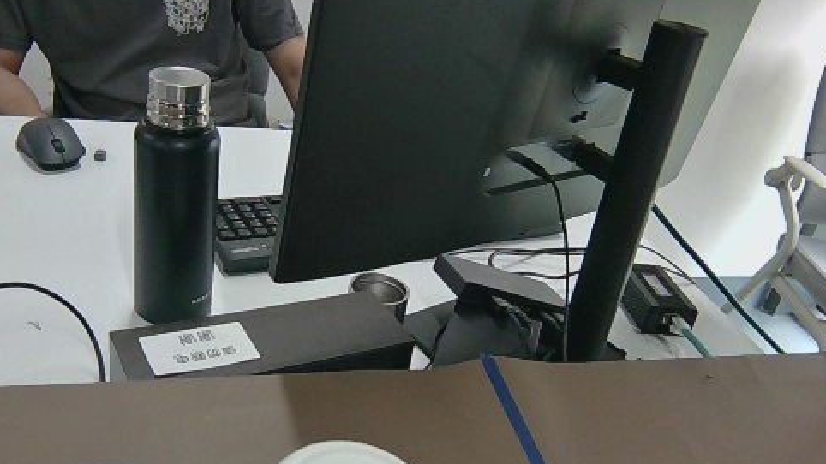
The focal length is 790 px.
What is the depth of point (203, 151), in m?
0.650
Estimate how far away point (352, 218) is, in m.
0.565
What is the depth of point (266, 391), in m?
0.513
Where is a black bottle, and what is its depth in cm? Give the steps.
Location: (177, 151)
Endpoints: (134, 195), (216, 195)
Span in the image = 216 − 134 = 82 px
Real span ≈ 6.7 cm
Distance from the camera = focal length × real span / span in the image = 790 × 6.7 / 82 = 64.5 cm
